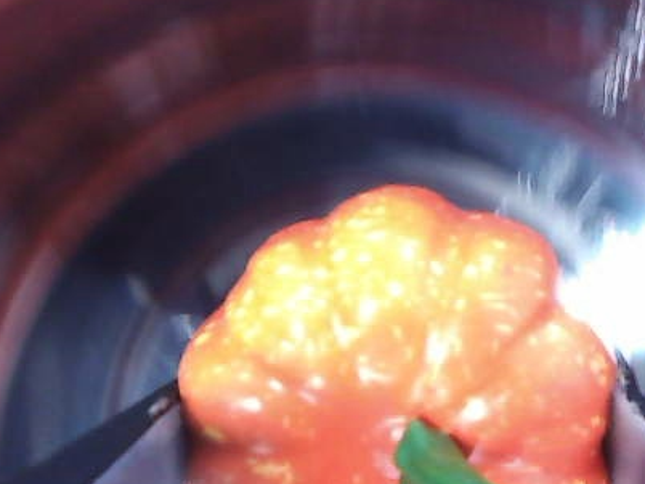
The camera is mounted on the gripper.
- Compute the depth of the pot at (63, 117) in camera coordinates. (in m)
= 0.173
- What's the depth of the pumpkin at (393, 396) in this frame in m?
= 0.115
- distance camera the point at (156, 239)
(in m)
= 0.197
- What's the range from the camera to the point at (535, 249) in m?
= 0.126
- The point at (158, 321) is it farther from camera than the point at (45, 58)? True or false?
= True.
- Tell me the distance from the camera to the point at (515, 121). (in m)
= 0.187
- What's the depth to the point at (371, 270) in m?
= 0.121
